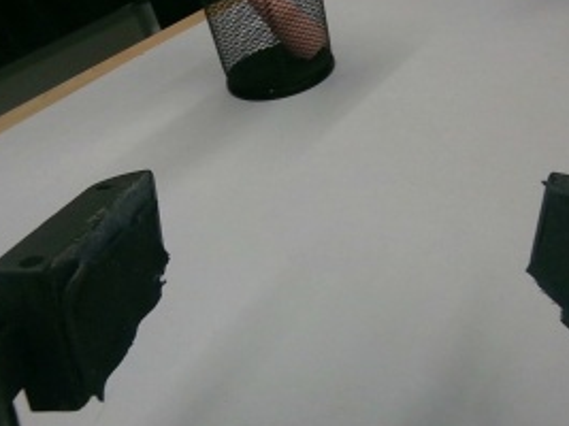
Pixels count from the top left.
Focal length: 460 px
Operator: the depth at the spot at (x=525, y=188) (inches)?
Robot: about 8.0 inches
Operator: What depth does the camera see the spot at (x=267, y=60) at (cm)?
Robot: about 30.8 centimetres
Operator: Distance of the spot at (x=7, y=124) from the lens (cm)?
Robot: about 41.4 centimetres
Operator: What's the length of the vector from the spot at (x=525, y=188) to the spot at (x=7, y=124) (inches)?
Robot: about 16.3 inches
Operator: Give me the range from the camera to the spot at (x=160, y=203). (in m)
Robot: about 0.260 metres
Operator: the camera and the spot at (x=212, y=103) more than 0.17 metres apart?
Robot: yes
